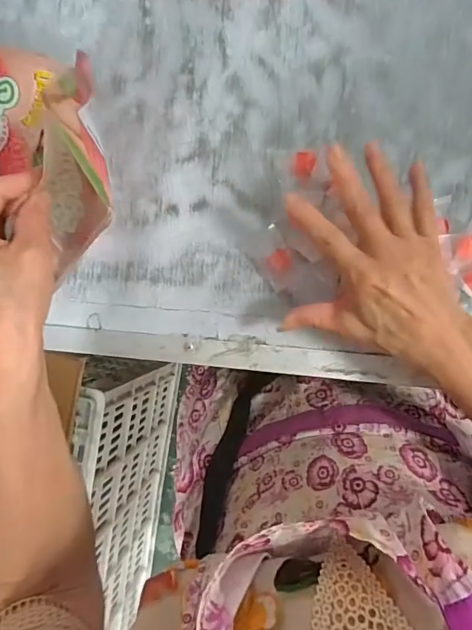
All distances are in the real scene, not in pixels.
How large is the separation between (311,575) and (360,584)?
1.05 inches

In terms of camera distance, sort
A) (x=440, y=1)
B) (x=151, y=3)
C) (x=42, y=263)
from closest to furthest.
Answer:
(x=42, y=263) < (x=440, y=1) < (x=151, y=3)

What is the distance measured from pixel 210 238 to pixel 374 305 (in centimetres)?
16.9

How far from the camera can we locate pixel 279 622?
24.0 centimetres

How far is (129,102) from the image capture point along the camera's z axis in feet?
1.358

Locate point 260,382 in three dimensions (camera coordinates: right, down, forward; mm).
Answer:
(26, 72, 468)

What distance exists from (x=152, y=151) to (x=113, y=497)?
642mm

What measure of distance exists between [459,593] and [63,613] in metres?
0.251

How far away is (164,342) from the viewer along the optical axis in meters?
0.413

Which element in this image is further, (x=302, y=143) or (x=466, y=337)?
(x=302, y=143)

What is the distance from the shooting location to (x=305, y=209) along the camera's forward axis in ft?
1.060

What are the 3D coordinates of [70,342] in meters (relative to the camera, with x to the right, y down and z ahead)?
(-0.166, 0.027, 0.429)

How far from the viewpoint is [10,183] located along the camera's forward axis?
0.874ft

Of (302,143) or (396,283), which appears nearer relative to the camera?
(396,283)

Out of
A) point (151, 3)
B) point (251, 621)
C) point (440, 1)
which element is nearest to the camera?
point (251, 621)

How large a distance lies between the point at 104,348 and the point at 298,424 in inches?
7.94

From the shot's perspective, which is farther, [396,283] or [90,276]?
[90,276]

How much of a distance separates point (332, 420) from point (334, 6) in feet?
1.251

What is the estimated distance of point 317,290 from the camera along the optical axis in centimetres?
38.2

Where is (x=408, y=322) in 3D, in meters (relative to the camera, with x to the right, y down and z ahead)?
(0.126, 0.005, 0.312)

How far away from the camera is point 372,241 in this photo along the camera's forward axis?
0.313 m

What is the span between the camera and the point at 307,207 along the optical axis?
1.060ft

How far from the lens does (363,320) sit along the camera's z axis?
325 millimetres
